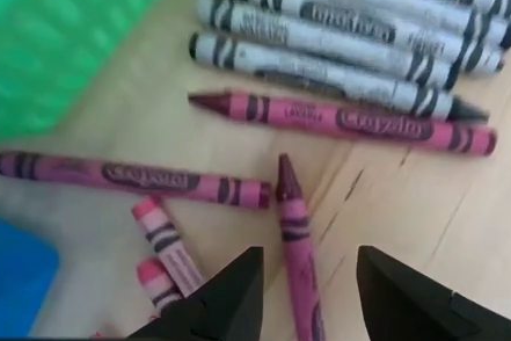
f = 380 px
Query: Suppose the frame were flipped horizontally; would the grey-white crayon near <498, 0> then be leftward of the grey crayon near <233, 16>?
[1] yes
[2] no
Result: 1
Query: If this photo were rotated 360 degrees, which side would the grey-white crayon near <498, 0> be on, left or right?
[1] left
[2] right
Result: 2
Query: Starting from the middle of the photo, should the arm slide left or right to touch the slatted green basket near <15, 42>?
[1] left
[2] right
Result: 1
